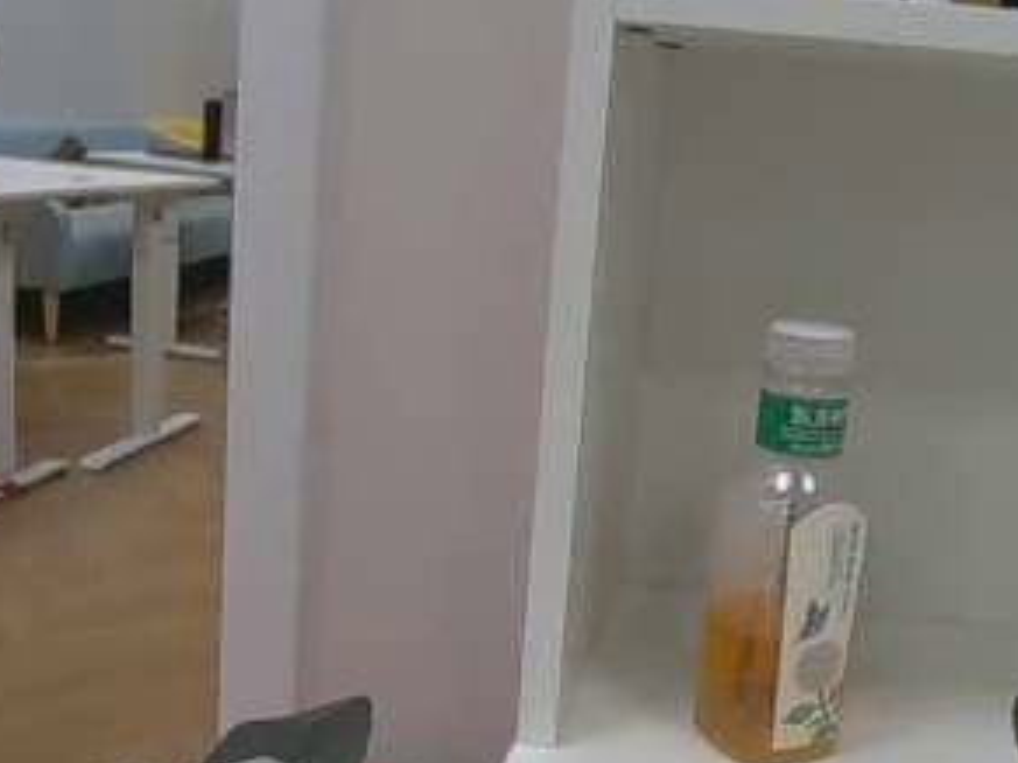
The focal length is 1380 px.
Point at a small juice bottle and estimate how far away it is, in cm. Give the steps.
Location: (785, 537)
Edge pixels: (714, 535), (863, 553)
Apparent size = √((863 - 714)² + (553 - 535)²) = 150 px
Actual size ≈ 6.9 cm
Depth = focal length · actual size / apparent size = 1380 · 6.9 / 150 = 63.5 cm
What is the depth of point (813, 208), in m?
0.81
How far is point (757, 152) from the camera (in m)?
0.81
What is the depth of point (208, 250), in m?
5.35
